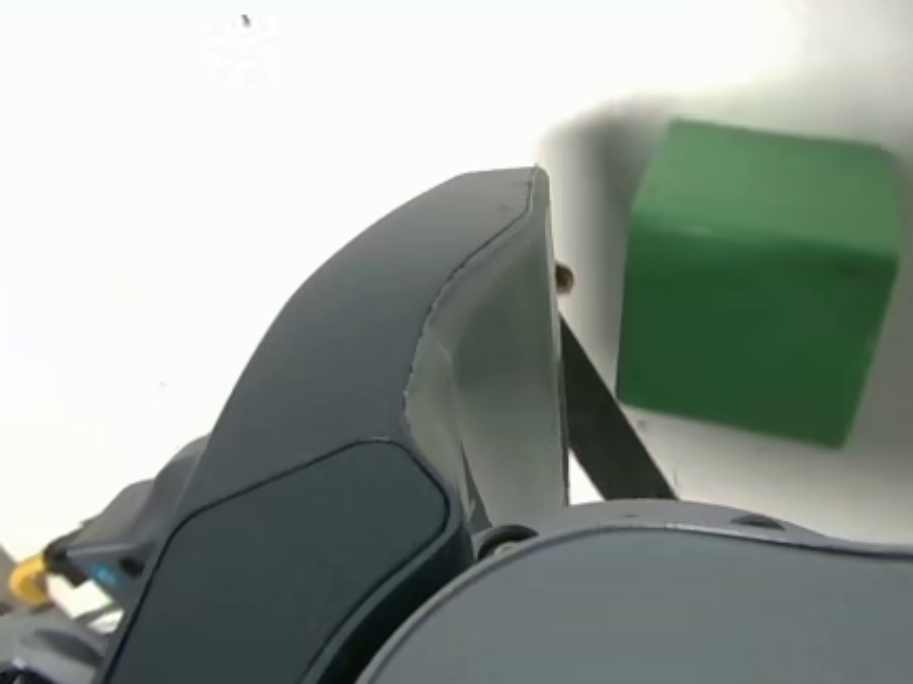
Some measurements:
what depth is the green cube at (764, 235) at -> 4.9 inches.
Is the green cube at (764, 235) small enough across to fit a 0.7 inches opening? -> No.
